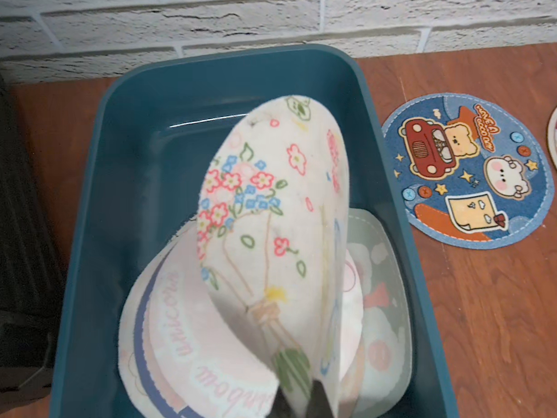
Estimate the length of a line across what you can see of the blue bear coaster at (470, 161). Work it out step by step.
True span ≈ 18.2 cm
Edges: (449, 93), (494, 248)
Apparent span = √((494 - 449)² + (248 - 93)²) = 161 px
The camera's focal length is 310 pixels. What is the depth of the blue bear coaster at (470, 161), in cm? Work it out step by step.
Depth = focal length · true span / apparent span = 310 · 18.2 / 161 = 35.0 cm
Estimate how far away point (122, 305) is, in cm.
26.2
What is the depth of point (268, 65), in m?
0.31
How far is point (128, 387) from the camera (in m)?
0.24
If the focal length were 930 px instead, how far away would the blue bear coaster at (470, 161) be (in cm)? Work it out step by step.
Depth = focal length · true span / apparent span = 930 · 18.2 / 161 = 105.1 cm
